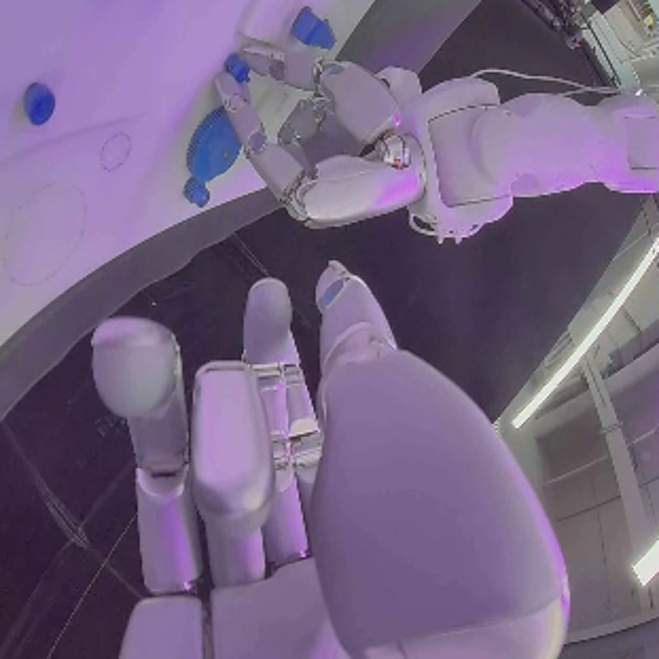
Give me the range from the camera to the spot at pixel (265,111).
Its depth is about 284 mm.

Find the distance between the spot at pixel (554,410) and the camera.
Depth: 2342 mm.

Less than 1100 mm from the camera: is that where the spot at pixel (532,431) is? Answer yes or no.
no

distance camera the spot at pixel (562,435)
Depth: 2220 mm.

